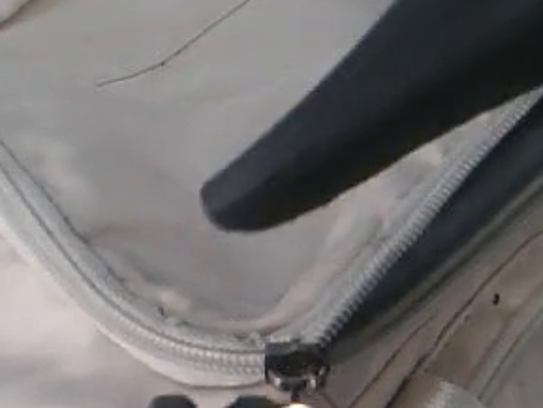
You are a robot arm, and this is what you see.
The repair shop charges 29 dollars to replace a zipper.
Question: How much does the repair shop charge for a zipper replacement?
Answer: 29 dollars

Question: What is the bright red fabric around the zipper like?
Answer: It isn't red; it's pale, off-white.

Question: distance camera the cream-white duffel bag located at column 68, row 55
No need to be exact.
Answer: approximately 41 cm

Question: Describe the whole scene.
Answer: A pale, slightly wrinkled fabric item, which looks like a bag, fills most of the view, with a zipper curving around its opening. A smooth black object with a rounded end extends in from the upper right over the fabric. A dark zipper slider sits near the bottom, and a thin dark line like a thread crosses the cloth at the upper left.

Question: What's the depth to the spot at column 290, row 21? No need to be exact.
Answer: approximately 42 cm

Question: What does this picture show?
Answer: It shows a close-up of a pale fabric item with an open zipper and a dark, blunt-ended object reaching in over it.

